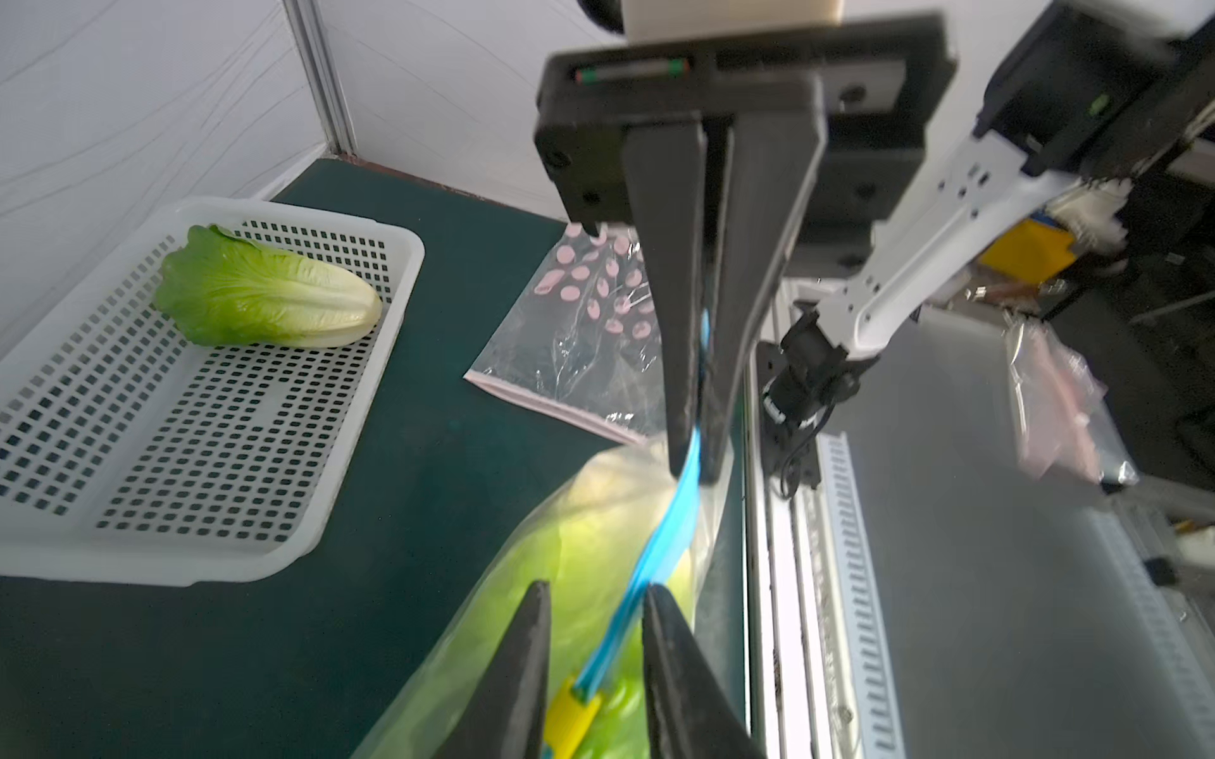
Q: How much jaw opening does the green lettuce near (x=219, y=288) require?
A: Probably around 0.093 m.
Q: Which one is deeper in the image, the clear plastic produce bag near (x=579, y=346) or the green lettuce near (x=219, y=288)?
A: The more distant is the clear plastic produce bag.
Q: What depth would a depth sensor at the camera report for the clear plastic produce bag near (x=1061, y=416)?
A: It's roughly 0.637 m from the lens.
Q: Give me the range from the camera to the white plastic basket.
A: I'd say 0.394 m.
